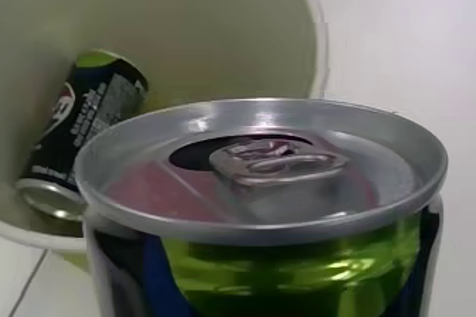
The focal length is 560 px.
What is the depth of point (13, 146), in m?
0.34
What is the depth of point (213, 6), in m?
0.34
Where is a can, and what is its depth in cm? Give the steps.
Position in the image: (95, 92)
Endpoints: (44, 211), (121, 56)
Span in pixels = √((121 − 44)² + (211 − 56)²) = 173 px
Real span ≈ 10.4 cm
Depth = focal length × real span / span in pixels = 560 × 10.4 / 173 = 33.7 cm
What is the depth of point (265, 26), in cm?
33.0
